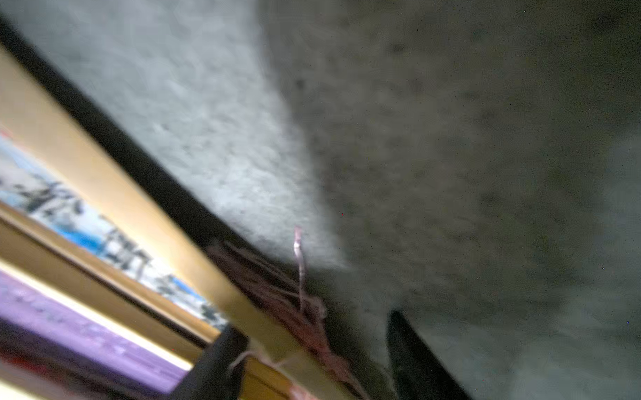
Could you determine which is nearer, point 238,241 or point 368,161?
point 368,161

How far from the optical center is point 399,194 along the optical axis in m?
0.064

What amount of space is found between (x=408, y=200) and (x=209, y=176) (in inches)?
2.20

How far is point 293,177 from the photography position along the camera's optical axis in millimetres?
64

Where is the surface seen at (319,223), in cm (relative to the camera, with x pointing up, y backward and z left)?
(-0.7, -7.2, 0.0)

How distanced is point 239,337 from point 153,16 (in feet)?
0.276

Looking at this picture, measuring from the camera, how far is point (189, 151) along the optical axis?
6.2 centimetres

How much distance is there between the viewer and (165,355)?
0.308ft

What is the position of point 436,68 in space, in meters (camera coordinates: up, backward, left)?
(0.026, -0.048, -0.024)

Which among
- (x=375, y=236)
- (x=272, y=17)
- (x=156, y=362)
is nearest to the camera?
(x=272, y=17)

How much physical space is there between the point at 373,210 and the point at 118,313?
0.098 meters

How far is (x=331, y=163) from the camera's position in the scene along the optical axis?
0.200 feet

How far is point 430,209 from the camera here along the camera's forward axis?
0.212 ft

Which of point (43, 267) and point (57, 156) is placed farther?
point (43, 267)

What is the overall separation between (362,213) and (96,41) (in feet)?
0.235

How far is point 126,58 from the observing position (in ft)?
0.164

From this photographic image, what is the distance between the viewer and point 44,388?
9.3 cm
